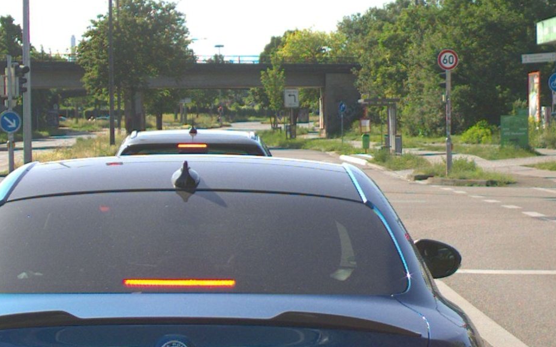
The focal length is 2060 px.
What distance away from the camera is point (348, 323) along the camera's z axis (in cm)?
530

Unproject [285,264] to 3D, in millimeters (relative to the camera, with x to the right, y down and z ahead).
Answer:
(20, 243, 5526)

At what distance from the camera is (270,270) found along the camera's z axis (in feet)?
17.9

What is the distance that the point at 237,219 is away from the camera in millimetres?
5558

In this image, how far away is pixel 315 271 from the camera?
5.51 m

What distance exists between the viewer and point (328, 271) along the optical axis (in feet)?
18.3

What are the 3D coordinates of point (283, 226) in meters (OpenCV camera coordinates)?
(0.02, 0.14, 5.50)

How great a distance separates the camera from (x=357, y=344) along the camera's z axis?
519cm

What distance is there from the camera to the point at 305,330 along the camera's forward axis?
522 cm

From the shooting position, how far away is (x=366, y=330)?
5246 millimetres

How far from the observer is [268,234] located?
560cm

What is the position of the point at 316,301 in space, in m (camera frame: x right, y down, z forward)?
(0.10, 0.34, 5.44)
